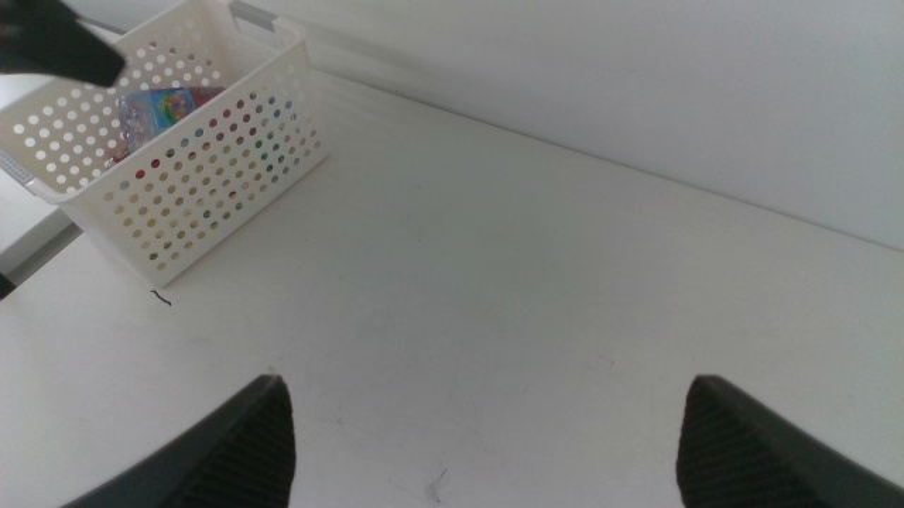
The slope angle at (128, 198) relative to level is 82°.
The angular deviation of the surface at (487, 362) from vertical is 90°.
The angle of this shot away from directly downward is 38°.
